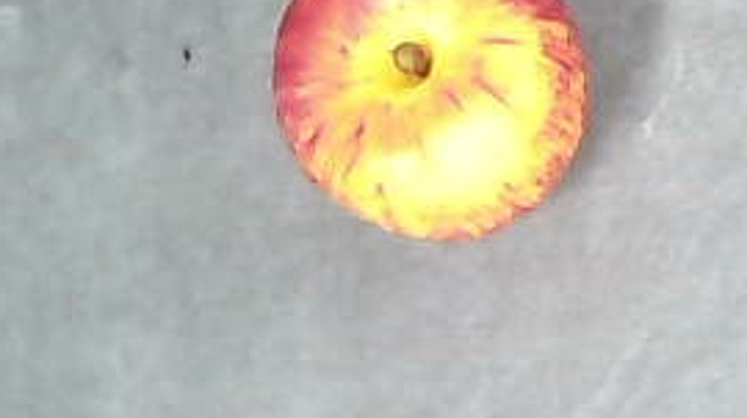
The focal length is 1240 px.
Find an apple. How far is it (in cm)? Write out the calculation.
Position in the image: (432, 76)
Edge pixels: (289, 6), (573, 149)
Size in the image = √((573 - 289)² + (149 - 6)²) = 318 px
Actual size ≈ 7.3 cm
Distance = focal length · actual size / size in the image = 1240 · 7.3 / 318 = 28.5 cm
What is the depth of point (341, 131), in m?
0.28
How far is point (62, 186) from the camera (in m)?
0.39
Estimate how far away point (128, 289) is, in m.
0.38
